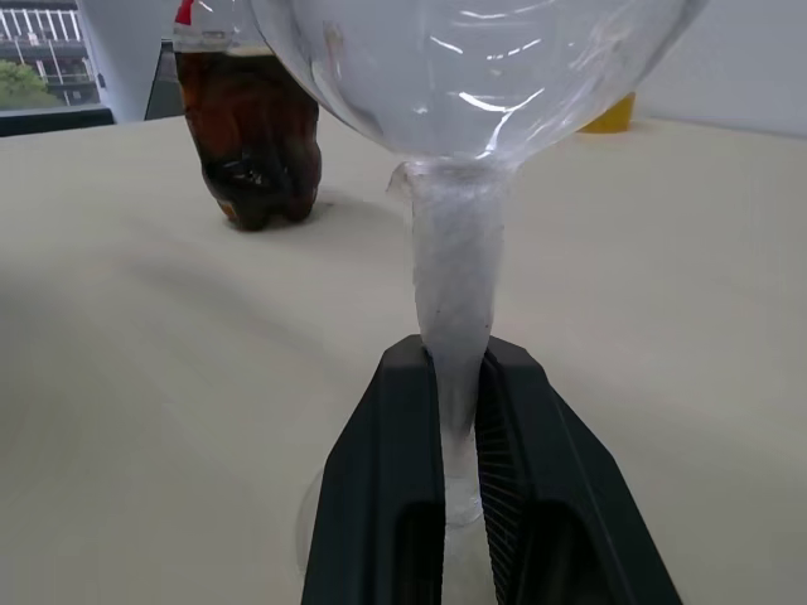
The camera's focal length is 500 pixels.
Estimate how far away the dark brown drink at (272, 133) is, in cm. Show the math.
Physical size: about 6.7 cm
Edges: (196, 147), (315, 126)
Size in the image = sqrt((315 - 196)^2 + (147 - 126)^2) = 121 px
Distance = focal length * physical size / size in the image = 500 * 6.7 / 121 = 27.7 cm
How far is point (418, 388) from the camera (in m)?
0.07
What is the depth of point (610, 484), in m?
0.06
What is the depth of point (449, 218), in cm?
7.5
